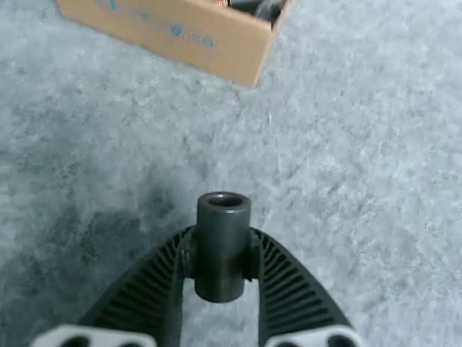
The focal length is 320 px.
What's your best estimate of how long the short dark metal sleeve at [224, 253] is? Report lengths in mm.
39 mm
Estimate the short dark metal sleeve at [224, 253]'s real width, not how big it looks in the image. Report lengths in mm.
19 mm
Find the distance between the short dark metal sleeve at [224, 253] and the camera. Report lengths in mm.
109 mm
